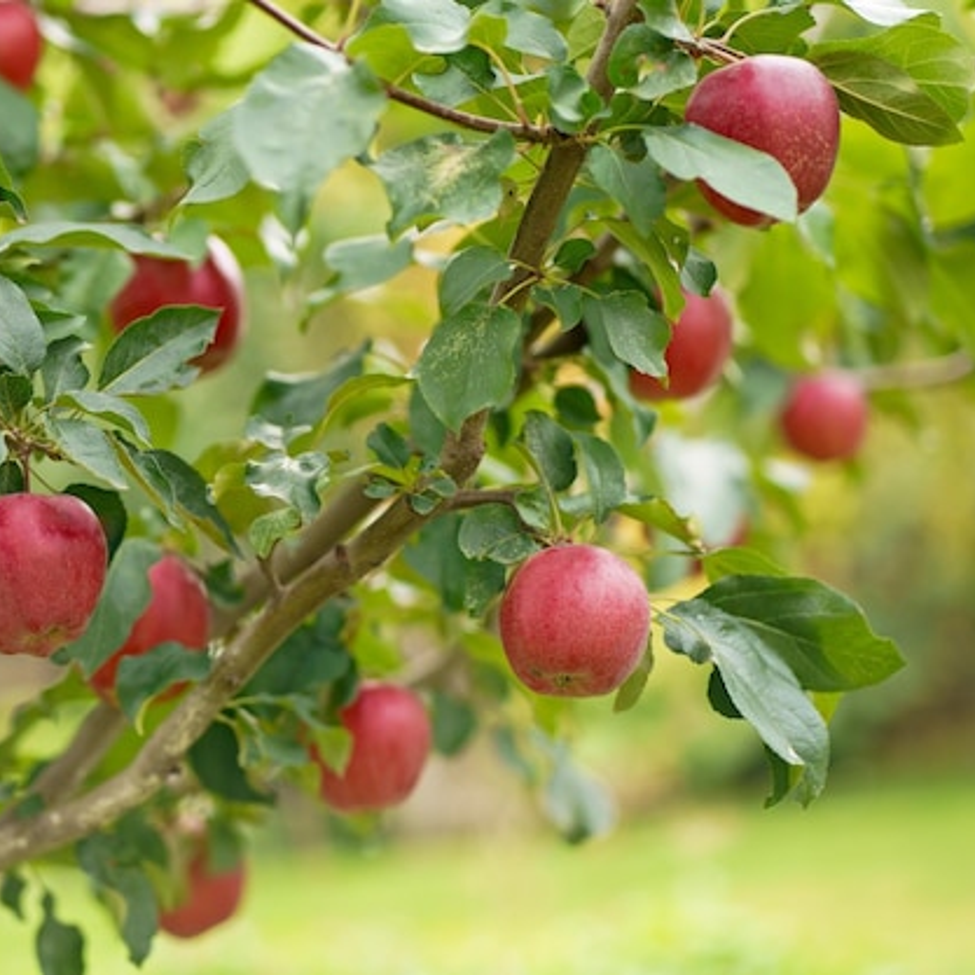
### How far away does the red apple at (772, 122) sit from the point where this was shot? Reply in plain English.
Along the camera's viewing axis, the red apple at (772, 122) is 4.1 feet out.

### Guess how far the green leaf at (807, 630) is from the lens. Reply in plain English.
The distance from the camera to the green leaf at (807, 630) comes out to 4.5 feet.

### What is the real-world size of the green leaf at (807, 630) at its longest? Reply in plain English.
In real life, the green leaf at (807, 630) is about 0.3 feet long.

